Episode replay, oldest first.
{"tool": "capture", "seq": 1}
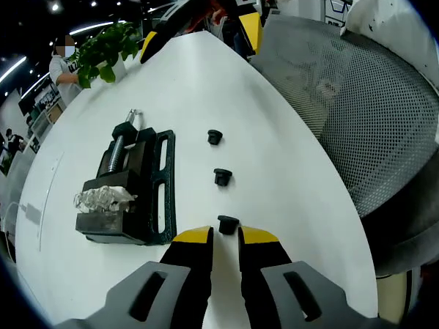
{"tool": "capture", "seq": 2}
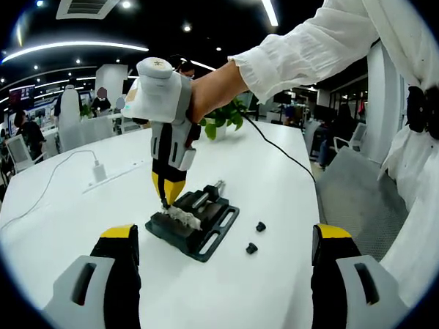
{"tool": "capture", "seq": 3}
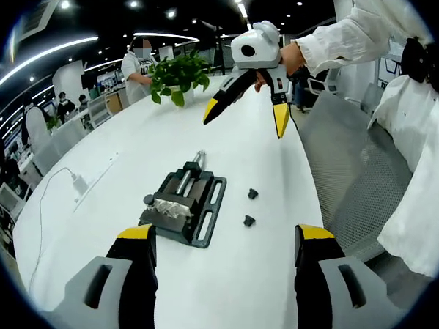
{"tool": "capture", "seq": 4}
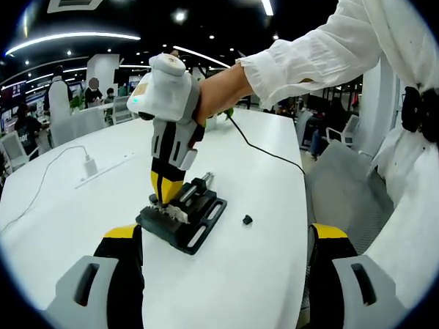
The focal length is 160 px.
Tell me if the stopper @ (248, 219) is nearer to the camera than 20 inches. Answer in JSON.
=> {"value": true}
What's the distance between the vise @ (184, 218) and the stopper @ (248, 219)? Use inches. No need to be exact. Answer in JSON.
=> {"value_in": 5}
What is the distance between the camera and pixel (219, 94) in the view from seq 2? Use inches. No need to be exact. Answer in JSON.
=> {"value_in": 8}
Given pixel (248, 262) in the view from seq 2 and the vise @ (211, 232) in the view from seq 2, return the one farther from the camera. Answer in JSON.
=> {"value": "vise @ (211, 232) in the view from seq 2"}
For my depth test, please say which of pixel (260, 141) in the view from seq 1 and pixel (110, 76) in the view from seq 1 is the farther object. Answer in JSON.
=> {"value": "pixel (110, 76) in the view from seq 1"}
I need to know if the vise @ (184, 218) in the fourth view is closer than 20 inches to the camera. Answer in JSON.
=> {"value": true}
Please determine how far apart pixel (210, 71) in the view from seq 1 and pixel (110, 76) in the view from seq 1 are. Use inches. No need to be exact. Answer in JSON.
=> {"value_in": 18}
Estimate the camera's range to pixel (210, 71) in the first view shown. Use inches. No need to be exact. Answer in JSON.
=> {"value_in": 14}
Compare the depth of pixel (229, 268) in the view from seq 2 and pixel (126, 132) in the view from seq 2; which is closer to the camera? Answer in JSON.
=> {"value": "pixel (229, 268) in the view from seq 2"}
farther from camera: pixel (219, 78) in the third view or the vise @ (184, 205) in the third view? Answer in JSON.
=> {"value": "pixel (219, 78) in the third view"}
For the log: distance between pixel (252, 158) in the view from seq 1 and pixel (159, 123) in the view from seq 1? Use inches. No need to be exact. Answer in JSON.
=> {"value_in": 7}
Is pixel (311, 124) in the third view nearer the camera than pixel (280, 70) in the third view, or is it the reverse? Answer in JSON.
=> {"value": "pixel (280, 70) in the third view"}
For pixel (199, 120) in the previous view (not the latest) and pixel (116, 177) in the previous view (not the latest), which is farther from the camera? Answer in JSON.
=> {"value": "pixel (199, 120) in the previous view (not the latest)"}
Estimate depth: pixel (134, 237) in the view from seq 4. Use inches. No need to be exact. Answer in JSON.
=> {"value_in": 3}
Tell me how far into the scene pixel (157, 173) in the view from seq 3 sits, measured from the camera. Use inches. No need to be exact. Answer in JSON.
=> {"value_in": 14}
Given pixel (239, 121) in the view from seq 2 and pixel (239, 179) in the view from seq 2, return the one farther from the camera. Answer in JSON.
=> {"value": "pixel (239, 121) in the view from seq 2"}
